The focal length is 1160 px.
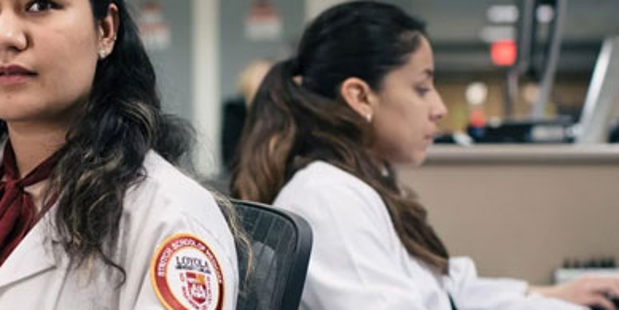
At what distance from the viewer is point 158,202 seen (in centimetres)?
115

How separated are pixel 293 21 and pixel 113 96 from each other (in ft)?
24.0

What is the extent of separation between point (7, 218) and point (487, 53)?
18105 mm

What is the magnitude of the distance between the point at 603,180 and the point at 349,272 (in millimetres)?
1372

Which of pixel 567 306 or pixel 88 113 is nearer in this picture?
pixel 88 113

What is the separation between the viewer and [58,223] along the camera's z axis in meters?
1.16

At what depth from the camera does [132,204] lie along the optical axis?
3.82ft

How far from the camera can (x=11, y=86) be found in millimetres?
1202

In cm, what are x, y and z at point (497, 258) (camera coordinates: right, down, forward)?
(45, 25, 283)

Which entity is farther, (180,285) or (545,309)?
(545,309)

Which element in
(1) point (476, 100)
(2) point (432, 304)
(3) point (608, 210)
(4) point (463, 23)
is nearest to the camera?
(2) point (432, 304)

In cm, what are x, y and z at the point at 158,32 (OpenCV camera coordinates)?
(-114, -92, 866)

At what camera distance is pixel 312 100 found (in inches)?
73.1

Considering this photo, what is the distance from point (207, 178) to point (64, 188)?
238 millimetres

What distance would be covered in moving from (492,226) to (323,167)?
1178 mm

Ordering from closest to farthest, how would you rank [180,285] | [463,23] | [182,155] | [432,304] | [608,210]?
[180,285]
[182,155]
[432,304]
[608,210]
[463,23]

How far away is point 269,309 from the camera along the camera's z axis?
119 cm

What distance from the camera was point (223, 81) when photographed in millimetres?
8645

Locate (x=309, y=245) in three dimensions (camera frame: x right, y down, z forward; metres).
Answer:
(0.00, 0.10, 1.23)

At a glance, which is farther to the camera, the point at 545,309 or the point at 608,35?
the point at 608,35

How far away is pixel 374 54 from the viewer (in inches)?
73.0

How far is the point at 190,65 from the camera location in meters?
8.65

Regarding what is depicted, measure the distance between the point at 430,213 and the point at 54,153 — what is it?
1.70 metres
